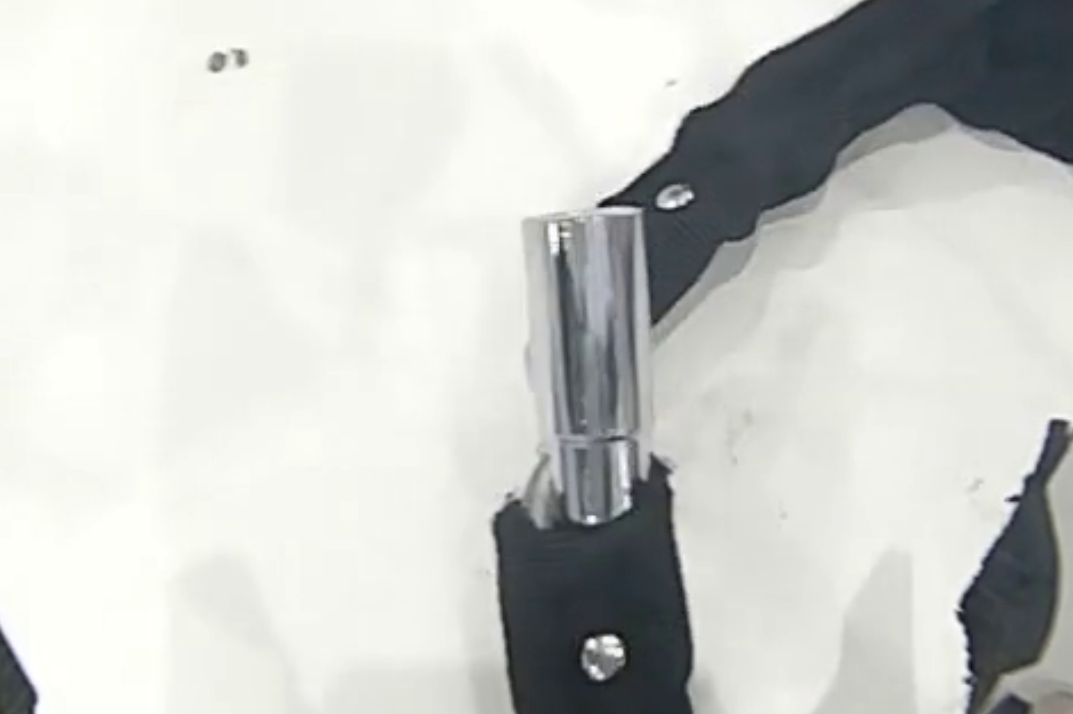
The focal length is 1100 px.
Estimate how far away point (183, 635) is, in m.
0.199
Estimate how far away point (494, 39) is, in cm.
23.0
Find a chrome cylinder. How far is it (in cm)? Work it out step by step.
Pixel: (576, 258)
Edges: (584, 213), (593, 523)
Apparent span = √((593 - 584)² + (523 - 213)²) = 310 px
Real span ≈ 4.7 cm
Depth = focal length · real span / apparent span = 1100 · 4.7 / 310 = 16.7 cm
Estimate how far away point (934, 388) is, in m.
0.190
